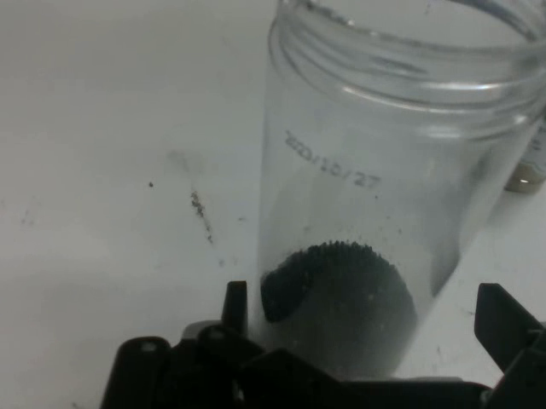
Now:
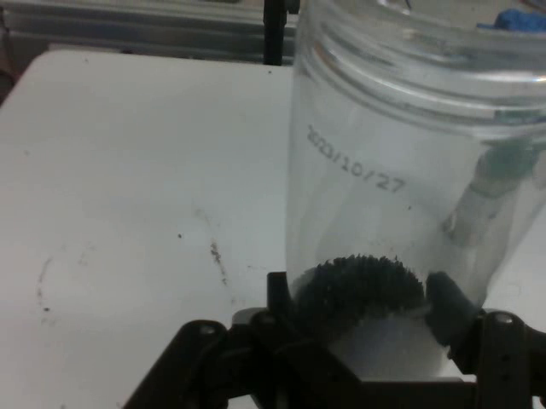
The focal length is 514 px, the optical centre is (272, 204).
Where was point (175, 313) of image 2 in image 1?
[149, 279]
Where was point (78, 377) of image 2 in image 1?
[24, 366]
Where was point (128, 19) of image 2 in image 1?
out of view
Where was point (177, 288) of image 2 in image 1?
[150, 248]
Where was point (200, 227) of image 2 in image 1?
[176, 174]
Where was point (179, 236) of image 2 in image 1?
[150, 185]
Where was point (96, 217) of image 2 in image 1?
[46, 165]
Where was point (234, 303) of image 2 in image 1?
[222, 265]
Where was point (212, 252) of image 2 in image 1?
[193, 203]
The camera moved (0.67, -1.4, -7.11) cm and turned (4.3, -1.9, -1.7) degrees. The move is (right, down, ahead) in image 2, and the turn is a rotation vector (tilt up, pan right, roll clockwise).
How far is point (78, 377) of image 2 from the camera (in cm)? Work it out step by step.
In image 1: (24, 366)
Lens distortion: small
With the camera's turn undone = (24, 366) rotated by (-4.3, 1.9, 1.7) degrees = (33, 399)
Disparity in x = 33 - 78 = -45 px
Pixels from centre = 33 - 272 = -239 px
Depth = (focal length * move right - pixels from centre * move ahead) / disparity = (514 * 0.67 - (-239) * (-7.11)) / (-45) = (344.38 - 1699.29) / (-45) = -1354.91 / (-45) = 30.1 cm
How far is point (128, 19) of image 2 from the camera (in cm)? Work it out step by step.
In image 1: out of view, so can't triangulate
Depth by eye ≈ 75.2 cm
